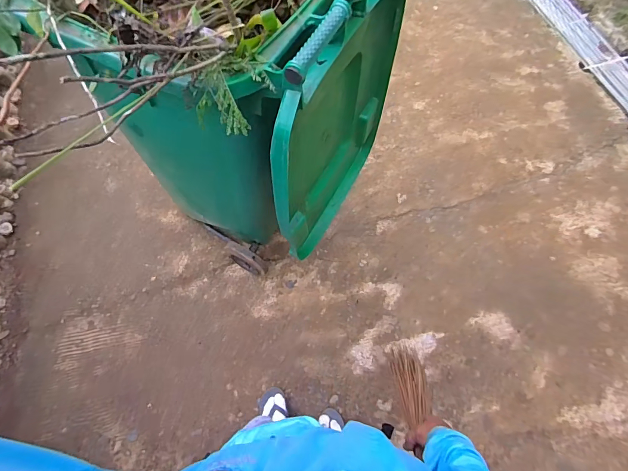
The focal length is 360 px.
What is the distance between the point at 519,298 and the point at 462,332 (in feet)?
0.913

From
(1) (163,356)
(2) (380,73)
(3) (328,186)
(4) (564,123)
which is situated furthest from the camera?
(4) (564,123)

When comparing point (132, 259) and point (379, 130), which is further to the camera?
point (379, 130)

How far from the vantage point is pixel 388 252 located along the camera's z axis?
153.0cm

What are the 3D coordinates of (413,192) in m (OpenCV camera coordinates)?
(0.437, -0.192, 1.650)

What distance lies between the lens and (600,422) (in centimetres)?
138.5

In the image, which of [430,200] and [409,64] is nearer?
[430,200]

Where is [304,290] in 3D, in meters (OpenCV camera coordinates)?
(-0.044, 0.224, 1.442)

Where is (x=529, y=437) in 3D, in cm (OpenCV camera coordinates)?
(74.2, 70.2, 131.7)

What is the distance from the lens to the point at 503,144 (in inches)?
72.15

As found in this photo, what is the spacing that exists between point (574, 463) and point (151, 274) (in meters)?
1.650

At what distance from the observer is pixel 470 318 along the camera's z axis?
1.458 metres

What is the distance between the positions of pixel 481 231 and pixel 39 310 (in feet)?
6.067

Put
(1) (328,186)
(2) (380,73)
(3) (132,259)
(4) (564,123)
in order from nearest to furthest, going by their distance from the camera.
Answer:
(2) (380,73) < (1) (328,186) < (3) (132,259) < (4) (564,123)

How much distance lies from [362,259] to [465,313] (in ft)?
1.465

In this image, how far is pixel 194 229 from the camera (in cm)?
148.7

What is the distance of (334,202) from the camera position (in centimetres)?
122.9

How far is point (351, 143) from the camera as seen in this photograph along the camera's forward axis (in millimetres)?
1143

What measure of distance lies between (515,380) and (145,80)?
1.566 metres

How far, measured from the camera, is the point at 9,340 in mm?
1228

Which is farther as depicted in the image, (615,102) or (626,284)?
(615,102)

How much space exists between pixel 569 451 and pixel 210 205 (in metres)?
1.542

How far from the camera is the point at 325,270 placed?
57.66 inches
